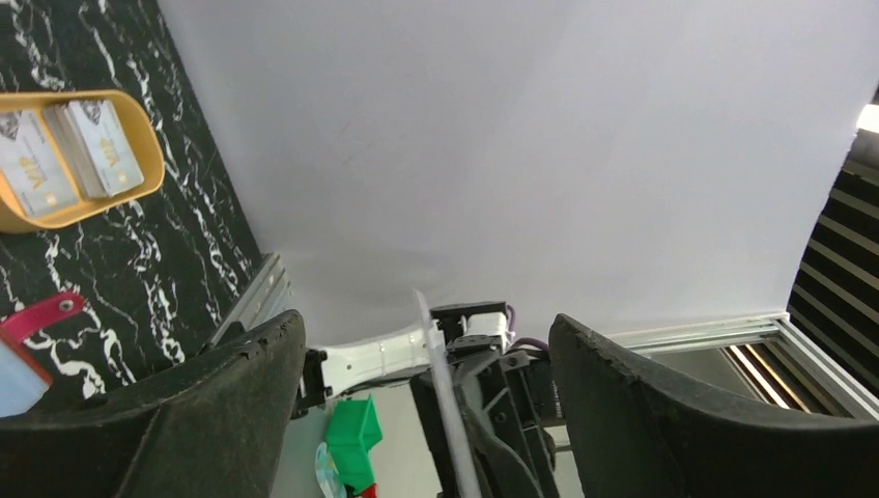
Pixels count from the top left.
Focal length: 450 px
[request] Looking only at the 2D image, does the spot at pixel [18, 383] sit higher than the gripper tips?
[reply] No.
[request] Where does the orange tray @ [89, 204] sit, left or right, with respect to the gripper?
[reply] Confirmed: left.
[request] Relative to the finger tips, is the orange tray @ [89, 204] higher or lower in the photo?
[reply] The orange tray @ [89, 204] is higher in the photo.
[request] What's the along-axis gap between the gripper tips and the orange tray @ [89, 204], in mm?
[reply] Approximately 223 millimetres.
